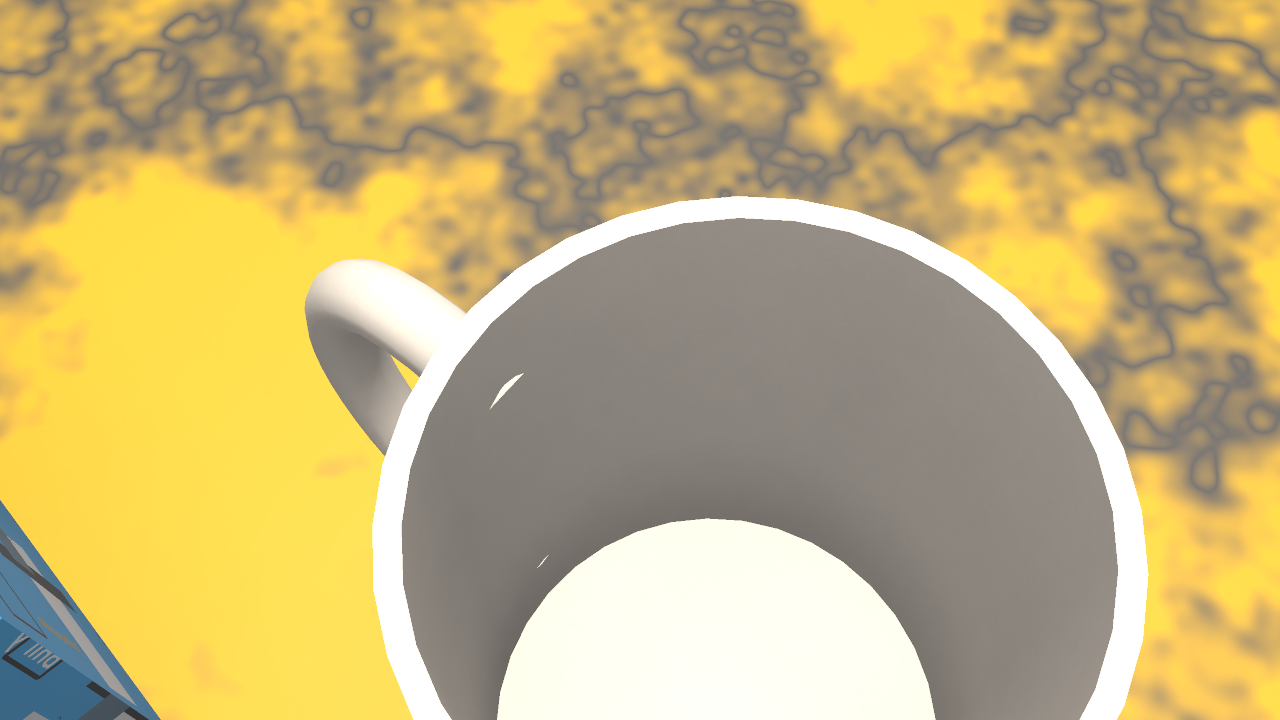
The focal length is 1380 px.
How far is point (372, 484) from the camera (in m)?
0.255
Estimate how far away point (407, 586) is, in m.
0.143
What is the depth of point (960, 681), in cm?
21.2
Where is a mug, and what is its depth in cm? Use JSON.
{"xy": [738, 480], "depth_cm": 23.0}
